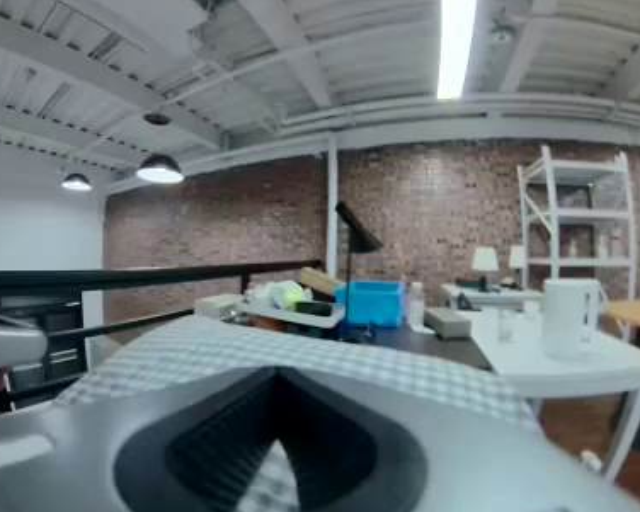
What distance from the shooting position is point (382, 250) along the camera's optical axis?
2.97 m

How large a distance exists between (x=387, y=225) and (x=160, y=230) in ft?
13.07

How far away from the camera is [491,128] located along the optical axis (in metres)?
2.52

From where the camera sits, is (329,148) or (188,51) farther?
(329,148)

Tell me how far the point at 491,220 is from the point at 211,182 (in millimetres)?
3903

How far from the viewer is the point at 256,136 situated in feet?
11.88

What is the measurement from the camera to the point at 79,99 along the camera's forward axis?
2.13 m

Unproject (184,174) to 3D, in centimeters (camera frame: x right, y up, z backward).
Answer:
(-239.0, 146.9, -403.9)

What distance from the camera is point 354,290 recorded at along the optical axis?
1520mm

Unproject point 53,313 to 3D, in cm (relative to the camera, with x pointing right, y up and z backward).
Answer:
(-581.8, -140.4, -383.7)

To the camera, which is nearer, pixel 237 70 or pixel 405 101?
pixel 237 70

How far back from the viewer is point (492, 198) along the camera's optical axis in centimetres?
257.6

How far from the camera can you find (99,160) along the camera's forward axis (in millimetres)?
4244

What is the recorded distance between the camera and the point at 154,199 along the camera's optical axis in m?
4.34

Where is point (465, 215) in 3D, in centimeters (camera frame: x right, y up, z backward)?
(160.1, 42.8, -267.8)

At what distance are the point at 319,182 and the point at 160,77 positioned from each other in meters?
2.30

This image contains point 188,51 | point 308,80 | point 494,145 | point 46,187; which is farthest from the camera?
point 46,187

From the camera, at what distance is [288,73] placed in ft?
7.72

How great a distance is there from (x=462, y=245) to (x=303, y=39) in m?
2.57

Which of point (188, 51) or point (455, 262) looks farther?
point (455, 262)

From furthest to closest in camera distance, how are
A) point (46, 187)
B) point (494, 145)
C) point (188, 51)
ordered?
point (46, 187), point (494, 145), point (188, 51)

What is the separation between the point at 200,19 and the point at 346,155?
2.21 meters

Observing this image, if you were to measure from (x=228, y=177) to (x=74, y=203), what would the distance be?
404.2cm
